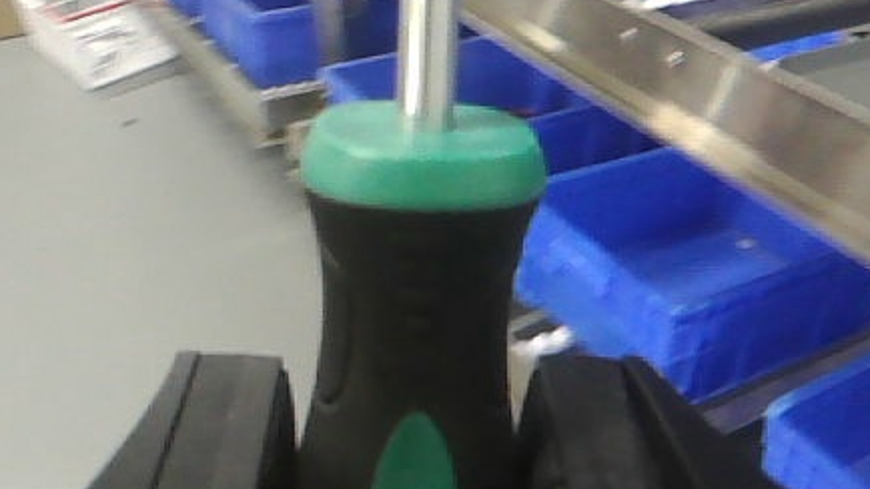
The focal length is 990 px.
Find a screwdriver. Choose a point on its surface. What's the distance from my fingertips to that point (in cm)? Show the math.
Where the fingertips would meet: pixel (416, 412), depth ≈ 12.0 cm
Screwdriver: pixel (425, 185), depth ≈ 10.0 cm
Forward = object depth - fingertip depth = 10.0 - 12.0 = -2.0 cm
Right of the fingertips ≈ 0.1 cm
Down from the fingertips ≈ -2.8 cm
Distance = √(forward² + right² + down²) = √((-2.0)² + 0.1² + (-2.8)²) = 3.4 cm
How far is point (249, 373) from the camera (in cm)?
11.0
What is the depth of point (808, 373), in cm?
125.3
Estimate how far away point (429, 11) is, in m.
0.10
